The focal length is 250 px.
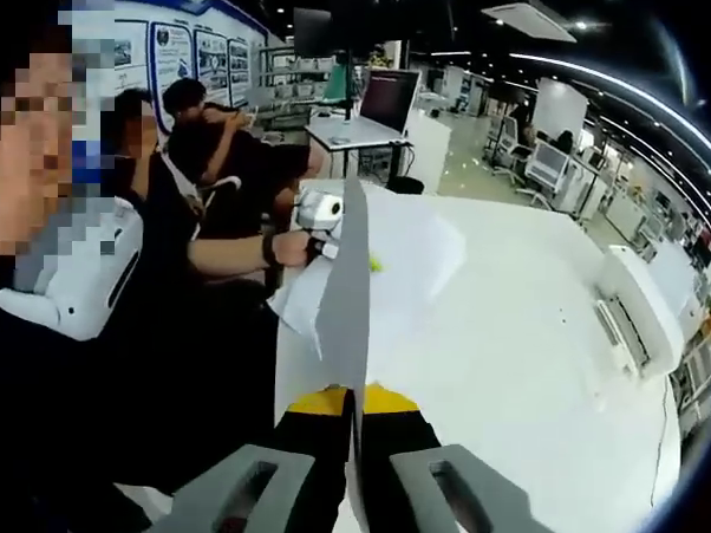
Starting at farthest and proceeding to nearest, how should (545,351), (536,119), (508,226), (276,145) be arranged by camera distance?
(536,119)
(276,145)
(508,226)
(545,351)

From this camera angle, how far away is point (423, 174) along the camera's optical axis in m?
2.101

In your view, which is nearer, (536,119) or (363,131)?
(363,131)

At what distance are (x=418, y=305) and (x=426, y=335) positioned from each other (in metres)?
0.058

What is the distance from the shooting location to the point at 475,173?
10.693 feet

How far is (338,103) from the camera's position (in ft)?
4.377

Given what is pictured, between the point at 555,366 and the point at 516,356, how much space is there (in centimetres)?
10.3

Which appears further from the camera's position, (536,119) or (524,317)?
(536,119)

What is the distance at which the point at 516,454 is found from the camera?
22.8cm

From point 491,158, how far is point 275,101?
403.7 cm

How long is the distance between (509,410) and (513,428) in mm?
31

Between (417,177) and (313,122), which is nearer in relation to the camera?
(313,122)

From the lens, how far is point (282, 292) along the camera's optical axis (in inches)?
16.57

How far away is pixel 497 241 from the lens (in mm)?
594

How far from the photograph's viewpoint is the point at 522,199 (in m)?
2.799

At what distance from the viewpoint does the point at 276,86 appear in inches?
143.17

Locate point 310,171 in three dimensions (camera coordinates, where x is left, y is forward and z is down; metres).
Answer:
(0.285, 1.478, -0.599)

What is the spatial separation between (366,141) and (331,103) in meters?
0.913

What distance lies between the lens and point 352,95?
51.64 inches

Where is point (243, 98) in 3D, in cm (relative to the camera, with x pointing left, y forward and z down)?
(174.2, 298.9, -267.4)

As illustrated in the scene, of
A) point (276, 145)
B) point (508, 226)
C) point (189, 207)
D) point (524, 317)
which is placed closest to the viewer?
point (524, 317)

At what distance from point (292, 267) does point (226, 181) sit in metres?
0.906

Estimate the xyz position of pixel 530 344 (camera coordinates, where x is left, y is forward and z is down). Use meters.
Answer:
(-0.333, 0.369, 0.144)
